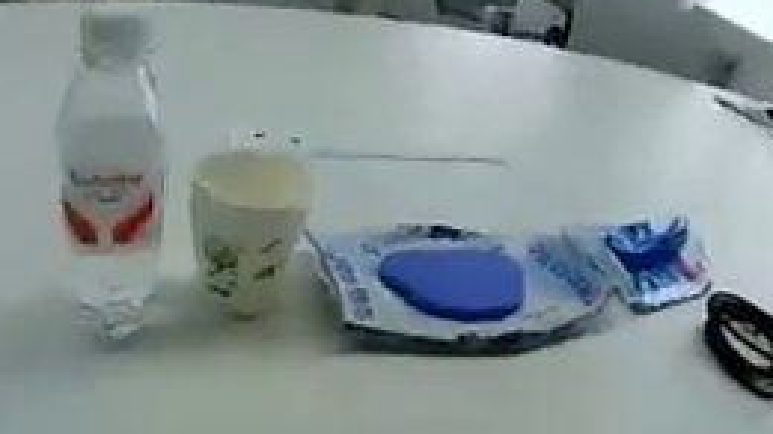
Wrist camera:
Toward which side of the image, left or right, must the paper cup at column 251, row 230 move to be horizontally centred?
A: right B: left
A: right
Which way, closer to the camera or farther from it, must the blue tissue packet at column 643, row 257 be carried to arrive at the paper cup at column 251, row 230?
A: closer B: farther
A: closer
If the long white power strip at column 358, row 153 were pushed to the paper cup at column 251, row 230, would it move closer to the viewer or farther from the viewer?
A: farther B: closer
B: closer
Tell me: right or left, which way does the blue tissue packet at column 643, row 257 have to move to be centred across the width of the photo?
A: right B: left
B: left
